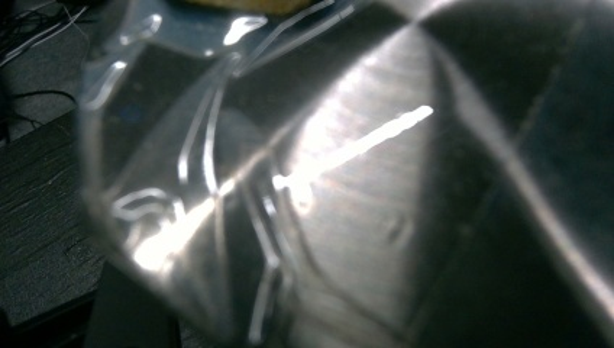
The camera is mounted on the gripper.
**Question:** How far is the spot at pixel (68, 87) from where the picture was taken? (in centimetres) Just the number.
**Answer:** 150.5

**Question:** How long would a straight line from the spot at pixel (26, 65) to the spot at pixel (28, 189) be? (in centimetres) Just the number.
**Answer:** 175.5

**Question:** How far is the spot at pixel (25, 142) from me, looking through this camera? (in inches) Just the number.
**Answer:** 14.5

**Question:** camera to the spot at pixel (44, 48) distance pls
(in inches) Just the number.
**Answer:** 63.9

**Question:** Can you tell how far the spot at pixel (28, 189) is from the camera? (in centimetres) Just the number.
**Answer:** 34.2

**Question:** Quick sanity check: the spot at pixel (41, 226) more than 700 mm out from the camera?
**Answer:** Nope

